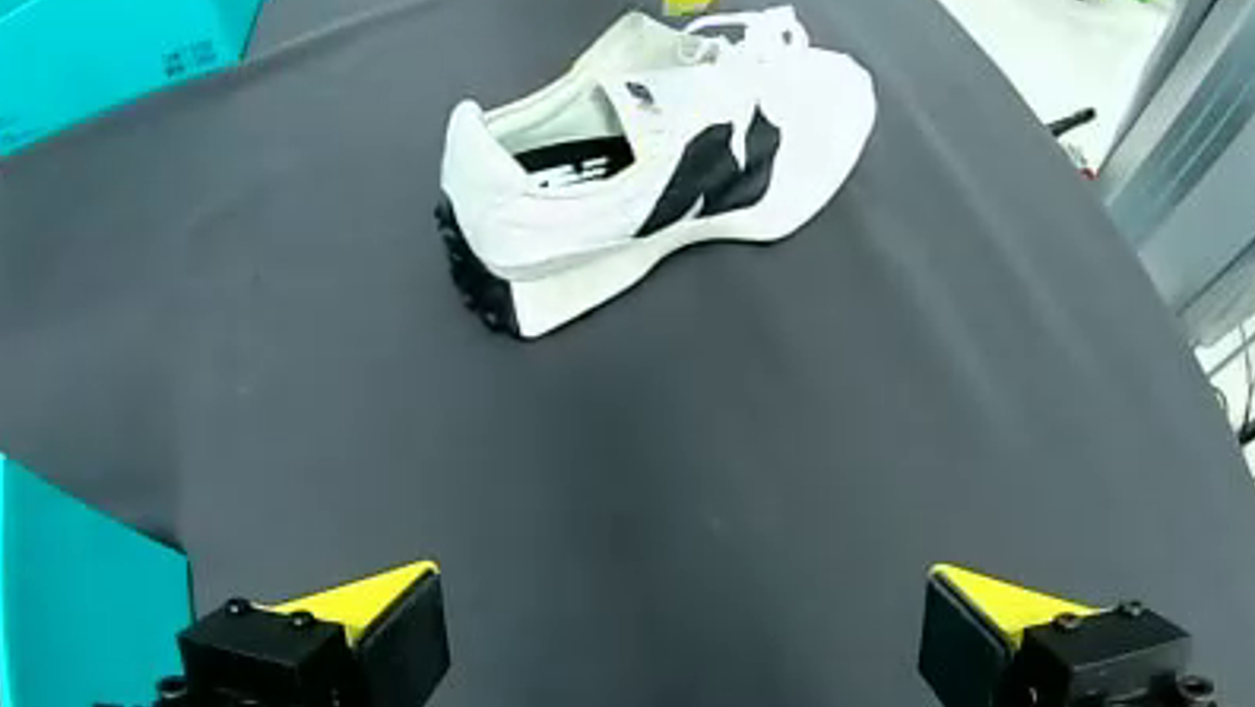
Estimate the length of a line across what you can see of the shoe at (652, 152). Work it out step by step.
Physical span ≈ 12.3 cm
Edge pixels: (605, 37), (690, 245)
Span in the image = √((690 - 605)² + (245 - 37)²) = 225 px
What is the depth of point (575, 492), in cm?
30.5
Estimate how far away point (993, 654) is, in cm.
8.7
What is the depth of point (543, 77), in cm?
45.4
